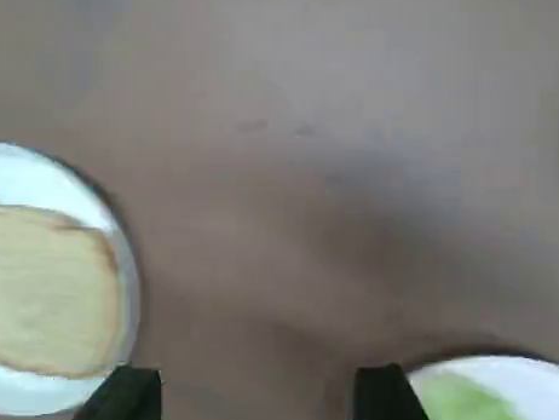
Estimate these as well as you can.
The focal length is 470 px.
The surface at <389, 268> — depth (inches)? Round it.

11 inches

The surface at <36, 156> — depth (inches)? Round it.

11 inches

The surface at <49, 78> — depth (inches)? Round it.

12 inches

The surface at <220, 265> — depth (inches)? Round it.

12 inches

